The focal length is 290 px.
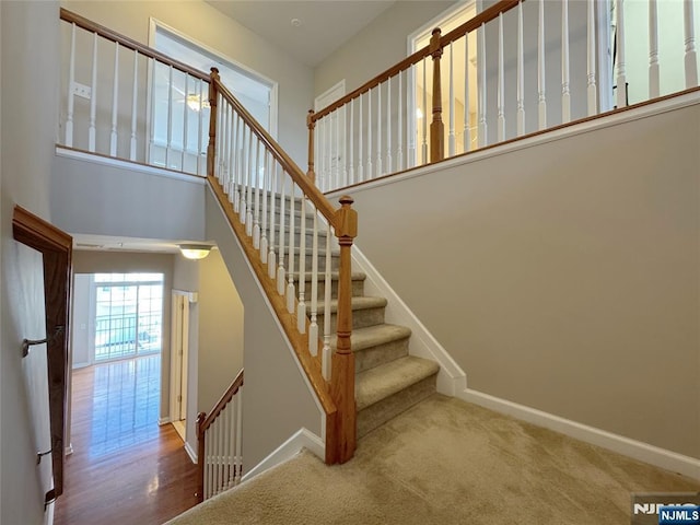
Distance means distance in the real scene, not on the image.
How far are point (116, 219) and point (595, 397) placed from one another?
2.98 metres

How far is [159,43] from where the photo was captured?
3.52m

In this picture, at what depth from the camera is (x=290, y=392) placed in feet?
5.03

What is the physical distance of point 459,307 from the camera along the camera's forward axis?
1.89 metres

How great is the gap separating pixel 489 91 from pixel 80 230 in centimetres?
329

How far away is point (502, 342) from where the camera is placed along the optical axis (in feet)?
5.60

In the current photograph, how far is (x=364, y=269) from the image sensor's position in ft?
8.12

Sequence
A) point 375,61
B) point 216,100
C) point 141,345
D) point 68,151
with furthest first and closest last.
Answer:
point 141,345 → point 375,61 → point 216,100 → point 68,151

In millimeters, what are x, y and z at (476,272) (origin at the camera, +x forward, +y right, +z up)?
(1812, 783, -64)

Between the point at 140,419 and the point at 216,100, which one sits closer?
the point at 216,100

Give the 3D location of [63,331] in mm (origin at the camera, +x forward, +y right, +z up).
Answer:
(1121, -1096, -266)

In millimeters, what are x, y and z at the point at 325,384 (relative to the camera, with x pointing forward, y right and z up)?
(1366, -115, -570)

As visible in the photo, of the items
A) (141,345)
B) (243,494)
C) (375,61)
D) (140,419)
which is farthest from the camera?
(141,345)

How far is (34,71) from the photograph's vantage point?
42.7 inches

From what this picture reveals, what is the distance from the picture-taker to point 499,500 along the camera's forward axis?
107cm

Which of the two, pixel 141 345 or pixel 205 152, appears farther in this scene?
pixel 141 345

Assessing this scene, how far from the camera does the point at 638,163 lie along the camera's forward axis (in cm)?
130

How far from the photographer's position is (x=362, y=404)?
4.68 feet

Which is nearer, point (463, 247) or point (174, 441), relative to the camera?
point (463, 247)

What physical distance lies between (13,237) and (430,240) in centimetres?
195

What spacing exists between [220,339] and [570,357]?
3.78 metres

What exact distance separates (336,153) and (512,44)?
5.71 feet

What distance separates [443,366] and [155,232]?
226 cm
